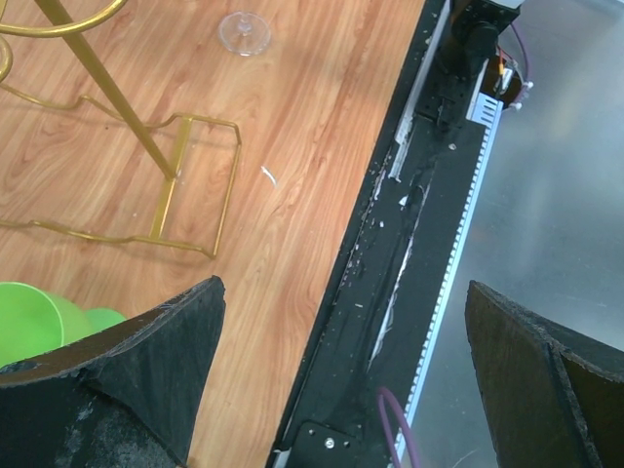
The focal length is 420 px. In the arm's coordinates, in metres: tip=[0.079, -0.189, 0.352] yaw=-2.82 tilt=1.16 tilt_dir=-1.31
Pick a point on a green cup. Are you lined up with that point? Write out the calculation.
Green cup: pixel (10, 322)
Spot straight below the gripper: (301, 330)
Error right in the image ≈ -0.238 m
Error up in the image ≈ -0.004 m
Image right, in the arm's axes = (cos(yaw), sin(yaw)) = (cos(-2.82), sin(-2.82)) = (-0.949, -0.316)
Image up, in the arm's axes = (-sin(yaw), cos(yaw)) = (0.316, -0.949)
Move = error right · image right + error up · image up = -0.238 · (-0.949, -0.316) + (-0.004) · (0.316, -0.949) = (0.225, 0.079) m
Goal = tip + move = (0.079, -0.189) + (0.225, 0.079) = (0.304, -0.110) m
Length of the move = √(0.225² + 0.079²) = 0.238 m
Lined up (within 0.02 m)? 0.238 ≥ 0.02, so no
